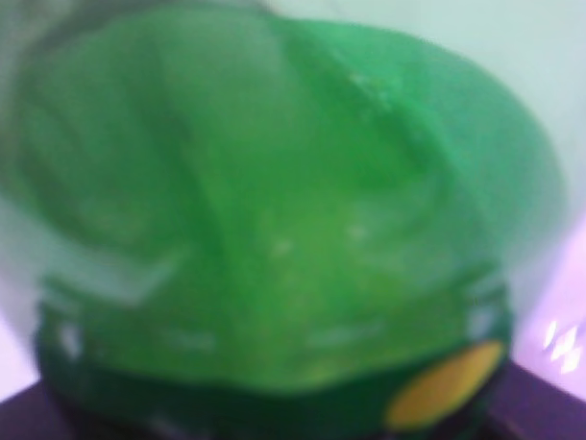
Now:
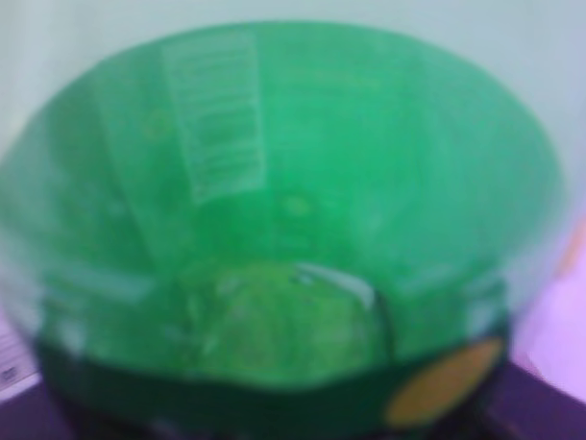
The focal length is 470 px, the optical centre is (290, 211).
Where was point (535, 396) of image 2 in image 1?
on the gripper
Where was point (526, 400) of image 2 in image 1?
on the gripper
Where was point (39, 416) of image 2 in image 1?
on the gripper
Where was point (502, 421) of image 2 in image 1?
on the gripper
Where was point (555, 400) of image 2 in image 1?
on the gripper
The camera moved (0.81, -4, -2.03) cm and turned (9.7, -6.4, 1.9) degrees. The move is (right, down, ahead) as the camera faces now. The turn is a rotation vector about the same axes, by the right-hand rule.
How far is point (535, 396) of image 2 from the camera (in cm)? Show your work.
Same point in image 1: it moves with the camera, so can't triangulate
Depth by eye ≈ 6.9 cm
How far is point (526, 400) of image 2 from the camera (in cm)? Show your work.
Same point in image 1: it moves with the camera, so can't triangulate
Depth by eye ≈ 6.7 cm
